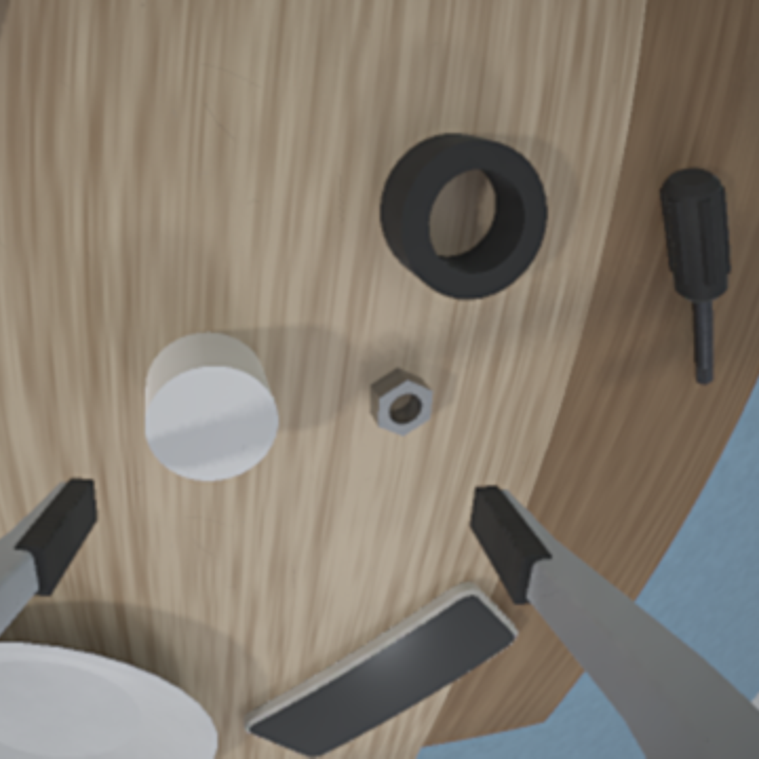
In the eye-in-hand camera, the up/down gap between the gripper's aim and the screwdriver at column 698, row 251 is 0.071m up.
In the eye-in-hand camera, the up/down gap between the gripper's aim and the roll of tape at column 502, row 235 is 0.071m up.
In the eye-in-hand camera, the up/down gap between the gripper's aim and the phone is 0.142m down.
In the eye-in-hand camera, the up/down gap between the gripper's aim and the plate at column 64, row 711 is 0.152m down.
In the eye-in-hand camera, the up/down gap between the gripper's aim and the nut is 0.009m up.
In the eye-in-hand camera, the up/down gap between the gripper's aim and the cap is 0.021m up.
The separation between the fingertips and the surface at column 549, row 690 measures 0.320m.
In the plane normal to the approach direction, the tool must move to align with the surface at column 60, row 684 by 0.107m left and 0.128m down.
